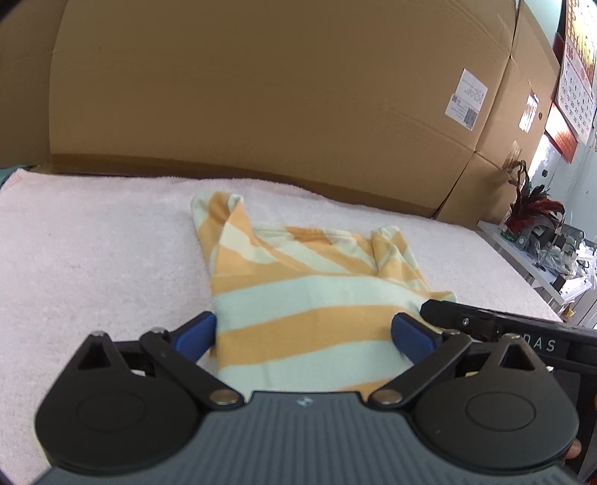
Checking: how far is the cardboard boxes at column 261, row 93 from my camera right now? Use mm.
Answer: Roughly 290 millimeters.
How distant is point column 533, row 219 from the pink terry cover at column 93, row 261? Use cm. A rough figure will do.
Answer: Roughly 76 centimeters.
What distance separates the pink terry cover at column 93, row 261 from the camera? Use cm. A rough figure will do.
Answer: Roughly 17 centimeters.
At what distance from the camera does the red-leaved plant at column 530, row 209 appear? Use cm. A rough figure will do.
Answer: Roughly 48 centimeters.
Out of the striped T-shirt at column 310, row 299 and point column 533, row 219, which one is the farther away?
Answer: Point column 533, row 219.
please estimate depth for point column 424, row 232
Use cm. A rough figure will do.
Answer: Roughly 41 centimeters.
